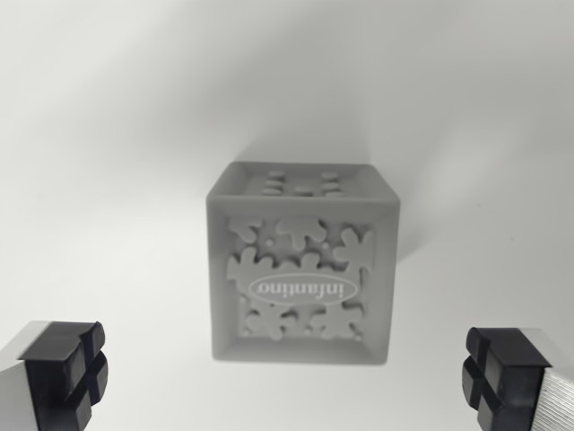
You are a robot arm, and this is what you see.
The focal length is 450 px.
**Question:** Would you say the surface at (x=218, y=287) is behind the surface at (x=517, y=156), depth-wise, from the camera's view? Write 1 for yes and 0 for no.
**Answer:** 0

**Question:** How far does the camera sit from the surface at (x=384, y=53)? Roughly is fine. Don't use digits.
**Answer:** Six inches.

**Question:** If I'm looking through this camera, how far away is the surface at (x=152, y=29)? Roughly is fine. Don't use digits.
**Answer:** Six inches.

**Question:** How far back from the lens is the surface at (x=443, y=281)? Roughly is fine. Don't use digits.
**Answer:** Eight inches.

**Question:** Work out which of the surface at (x=134, y=357) and the surface at (x=301, y=248) is closer to the camera.
**Answer:** The surface at (x=301, y=248).

**Question:** Distance of the surface at (x=517, y=156) relative to the surface at (x=218, y=287)? Roughly is fine. Don't use digits.
**Answer:** Five inches.

